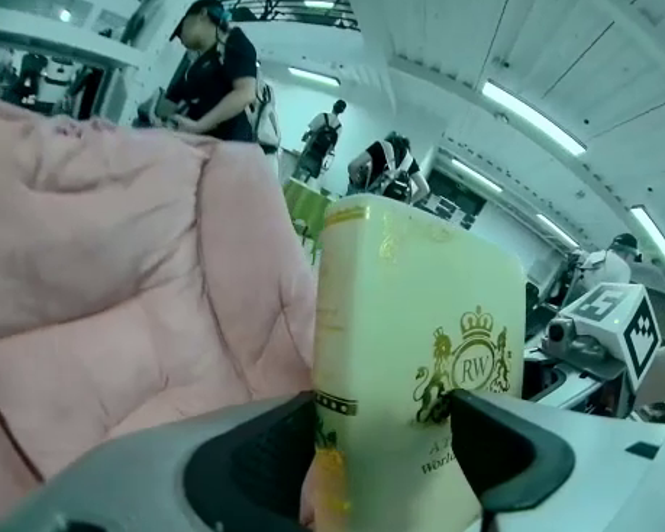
> distance from camera to point column 536, row 174?
[a] 2.68 m [b] 5.24 m
[a] 2.68 m
> distance from camera to point column 352, row 93?
[a] 2.22 m [b] 3.61 m
[b] 3.61 m
> What's the depth to point column 348, row 392?
[a] 0.08 m [b] 0.04 m [c] 0.02 m [d] 0.01 m
[a] 0.08 m
> camera to point column 210, row 358 distance pls
[a] 0.33 m [b] 0.70 m
[a] 0.33 m
> I'd like the distance from the camera to point column 280, row 190.
[a] 0.22 m [b] 0.79 m [c] 1.50 m [d] 0.42 m
[d] 0.42 m
> Tell me how far into the scene point column 499, row 113 sits, measured from the camera.
[a] 1.11 m [b] 0.68 m [c] 1.80 m [d] 2.94 m
[c] 1.80 m
> From where this photo was taken, how far away is point column 381, row 129?
[a] 6.60 m [b] 12.13 m [c] 3.59 m [d] 1.95 m
[c] 3.59 m
